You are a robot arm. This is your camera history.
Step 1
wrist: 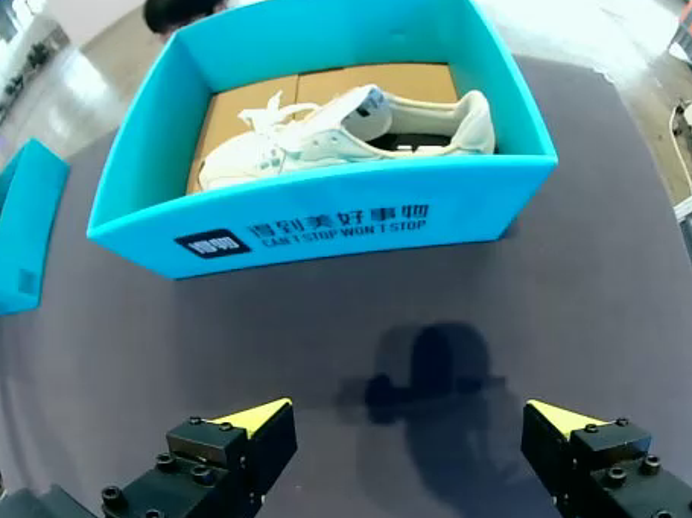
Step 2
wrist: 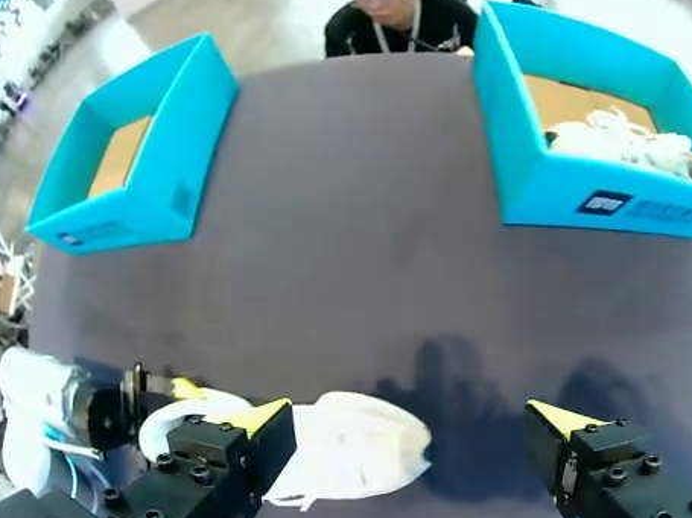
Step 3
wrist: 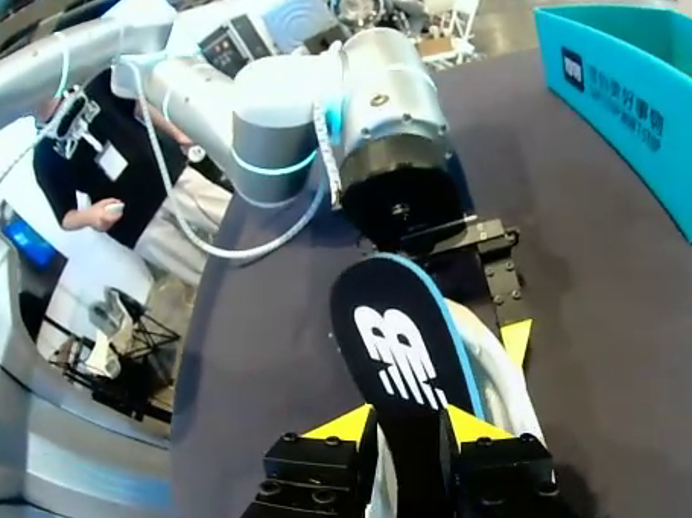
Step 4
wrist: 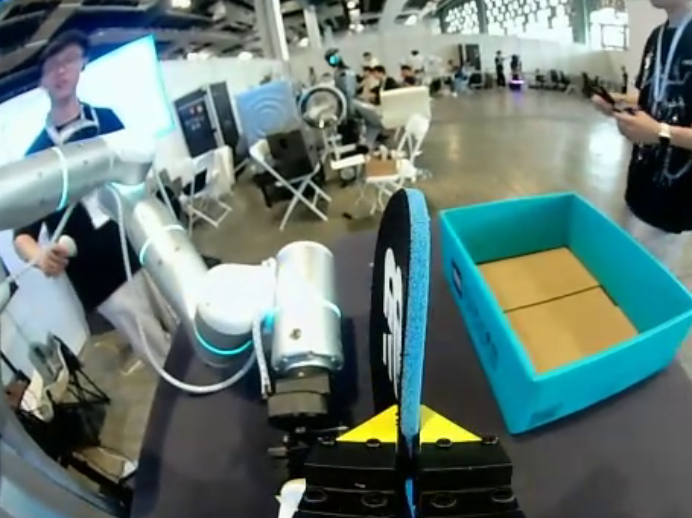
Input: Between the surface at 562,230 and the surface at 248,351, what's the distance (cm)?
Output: about 68.6 centimeters
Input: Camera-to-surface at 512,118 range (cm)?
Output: about 462.7 centimeters
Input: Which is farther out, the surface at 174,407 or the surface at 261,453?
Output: the surface at 174,407
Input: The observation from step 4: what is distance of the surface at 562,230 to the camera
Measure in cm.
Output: about 56.1 centimeters
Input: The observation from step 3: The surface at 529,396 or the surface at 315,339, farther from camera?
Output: the surface at 315,339
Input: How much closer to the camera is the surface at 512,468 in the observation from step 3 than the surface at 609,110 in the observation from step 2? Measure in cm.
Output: 30.3 centimeters
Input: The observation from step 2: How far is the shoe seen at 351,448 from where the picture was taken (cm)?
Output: about 22.5 centimeters
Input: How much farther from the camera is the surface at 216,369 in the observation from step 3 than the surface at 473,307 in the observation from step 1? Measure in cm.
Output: 8.4 centimeters
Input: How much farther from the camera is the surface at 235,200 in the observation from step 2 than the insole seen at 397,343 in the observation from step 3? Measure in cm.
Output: 28.9 centimeters
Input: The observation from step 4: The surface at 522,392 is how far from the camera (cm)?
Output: about 28.0 centimeters
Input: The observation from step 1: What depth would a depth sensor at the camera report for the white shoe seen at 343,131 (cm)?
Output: about 21.5 centimeters
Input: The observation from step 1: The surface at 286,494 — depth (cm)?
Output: about 25.3 centimeters
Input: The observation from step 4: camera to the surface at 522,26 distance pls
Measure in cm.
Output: about 491.4 centimeters
